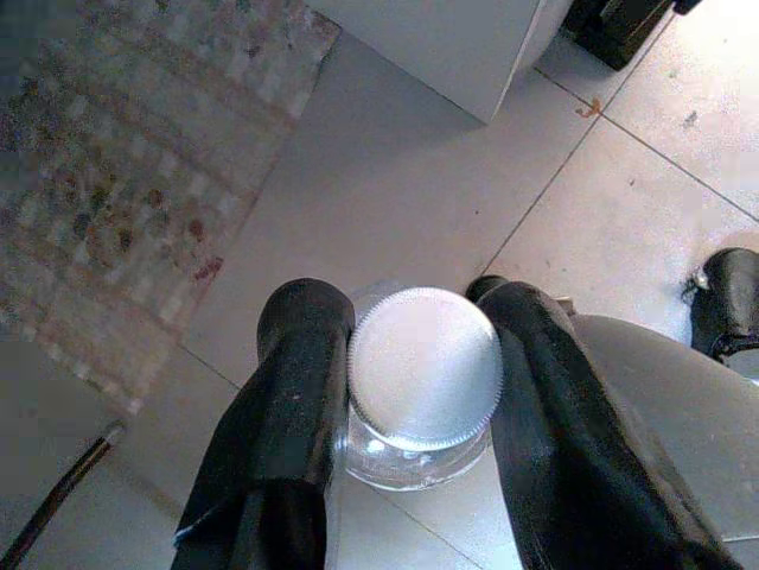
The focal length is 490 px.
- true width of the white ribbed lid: 26 millimeters
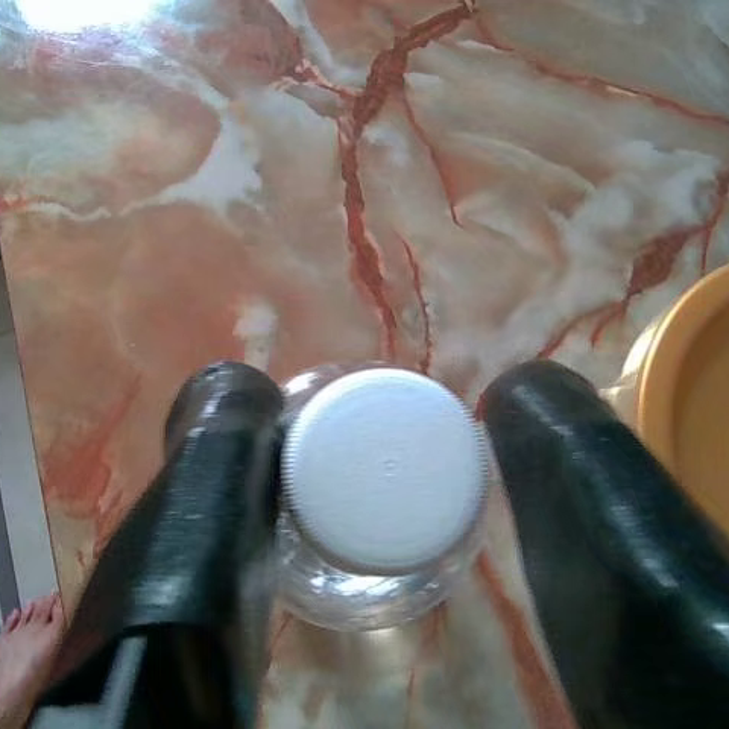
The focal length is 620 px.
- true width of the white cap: 29 millimeters
